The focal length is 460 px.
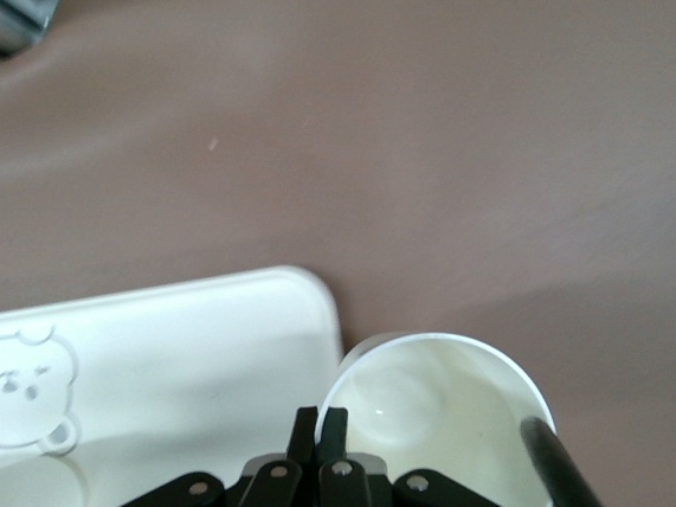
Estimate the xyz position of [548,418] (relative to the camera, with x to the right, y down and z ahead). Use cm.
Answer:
(6.8, 5.4, 14.5)

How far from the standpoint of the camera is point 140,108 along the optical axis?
318 millimetres

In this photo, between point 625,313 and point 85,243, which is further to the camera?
point 85,243

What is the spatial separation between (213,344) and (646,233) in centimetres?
27.9

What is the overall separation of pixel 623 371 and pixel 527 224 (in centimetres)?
10.6

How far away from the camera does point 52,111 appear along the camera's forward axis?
1.074 ft

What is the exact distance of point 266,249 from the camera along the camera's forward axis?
0.302 m

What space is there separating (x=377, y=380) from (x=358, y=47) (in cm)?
21.2

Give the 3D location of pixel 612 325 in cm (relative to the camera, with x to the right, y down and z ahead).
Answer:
(16.7, 4.3, 27.1)

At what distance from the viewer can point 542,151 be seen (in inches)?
11.04

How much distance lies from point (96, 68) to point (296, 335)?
0.232 meters

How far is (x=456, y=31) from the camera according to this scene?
0.291 m

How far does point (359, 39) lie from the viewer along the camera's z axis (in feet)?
0.981

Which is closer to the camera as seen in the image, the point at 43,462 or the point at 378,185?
the point at 378,185

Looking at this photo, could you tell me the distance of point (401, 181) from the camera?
29.2 cm

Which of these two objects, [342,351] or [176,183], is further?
[176,183]

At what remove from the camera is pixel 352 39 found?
300mm

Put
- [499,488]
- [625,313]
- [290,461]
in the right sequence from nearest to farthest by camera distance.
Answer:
[290,461]
[499,488]
[625,313]

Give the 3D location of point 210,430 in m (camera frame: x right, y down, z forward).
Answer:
(-0.084, 0.117, 0.300)

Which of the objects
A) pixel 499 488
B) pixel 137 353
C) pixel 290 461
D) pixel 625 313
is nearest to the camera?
pixel 290 461

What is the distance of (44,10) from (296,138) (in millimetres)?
203

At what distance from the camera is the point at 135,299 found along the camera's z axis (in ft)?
1.016

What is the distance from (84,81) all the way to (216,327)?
196mm
